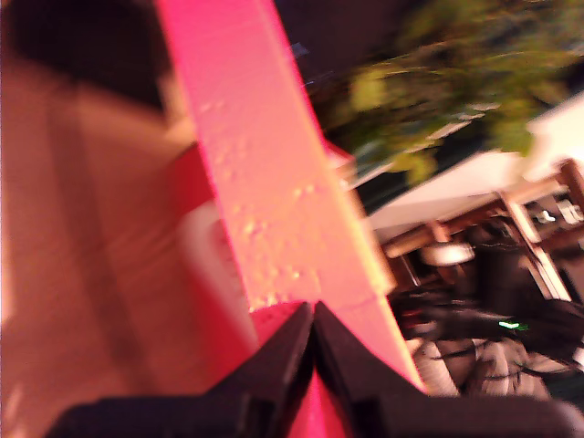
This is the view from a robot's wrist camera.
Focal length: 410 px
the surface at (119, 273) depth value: 35.7 centimetres.
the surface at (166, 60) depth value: 55.3 centimetres.
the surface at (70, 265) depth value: 32.7 centimetres.
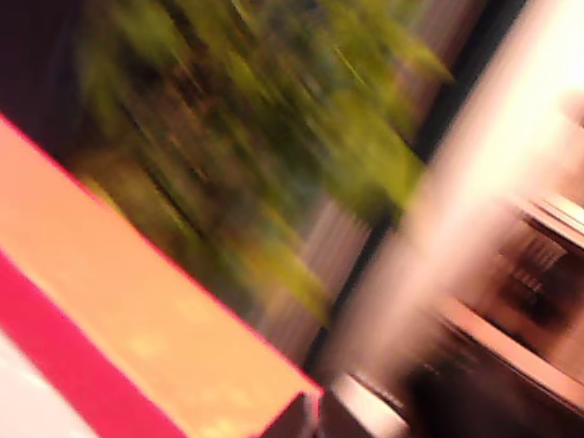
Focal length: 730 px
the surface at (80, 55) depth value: 49.0 centimetres.
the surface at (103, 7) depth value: 48.8 centimetres.
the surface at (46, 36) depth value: 46.4 centimetres.
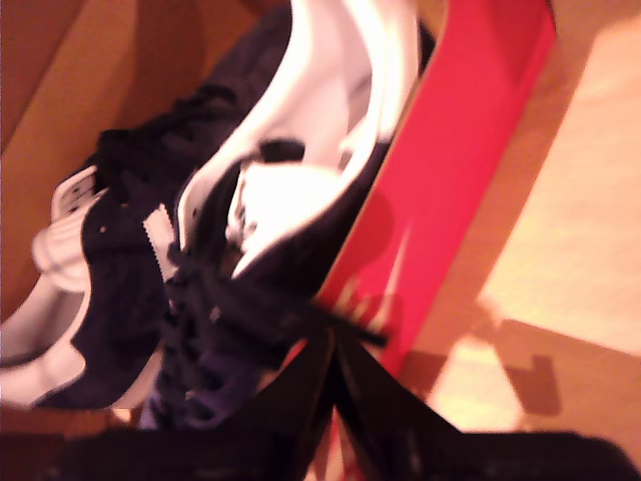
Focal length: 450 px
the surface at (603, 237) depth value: 18.0 centimetres.
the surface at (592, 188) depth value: 18.7 centimetres.
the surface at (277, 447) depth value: 6.0 centimetres.
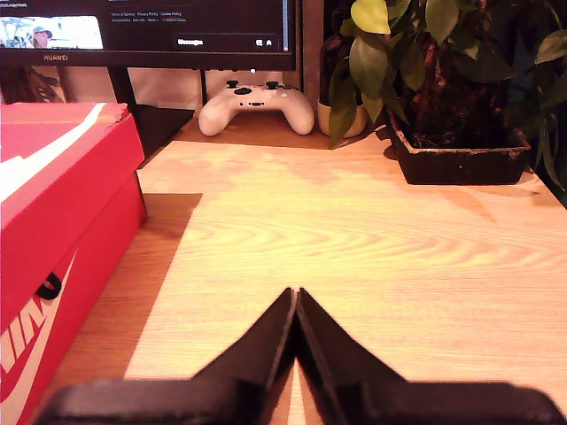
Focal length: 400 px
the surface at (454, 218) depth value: 37.9 centimetres.
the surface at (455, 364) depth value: 25.3 centimetres.
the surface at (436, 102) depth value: 44.4 centimetres.
